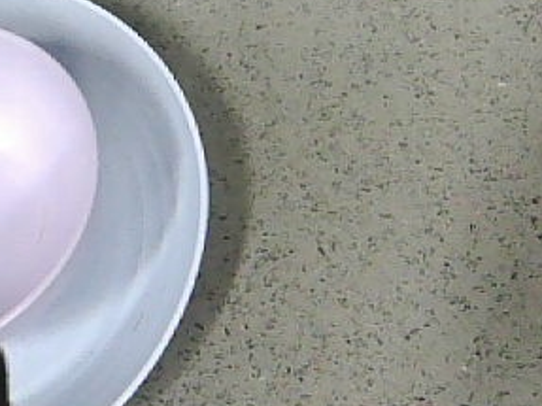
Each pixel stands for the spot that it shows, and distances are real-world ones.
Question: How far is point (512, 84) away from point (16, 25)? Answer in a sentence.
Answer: The real-world distance between point (512, 84) and point (16, 25) is approximately 220 mm.

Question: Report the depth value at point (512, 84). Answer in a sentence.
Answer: The image puts point (512, 84) at a depth of 405 mm.

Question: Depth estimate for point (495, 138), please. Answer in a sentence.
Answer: Looking through the camera, point (495, 138) is about 396 mm away.

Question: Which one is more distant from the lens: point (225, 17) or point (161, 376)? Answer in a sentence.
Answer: Between point (225, 17) and point (161, 376), the one lying at greater depth is point (225, 17).

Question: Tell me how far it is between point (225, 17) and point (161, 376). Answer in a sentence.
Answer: Measured point to point, point (225, 17) and point (161, 376) are 168 mm apart.

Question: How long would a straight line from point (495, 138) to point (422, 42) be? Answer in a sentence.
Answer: The vector from point (495, 138) to point (422, 42) has a length of 57 mm.

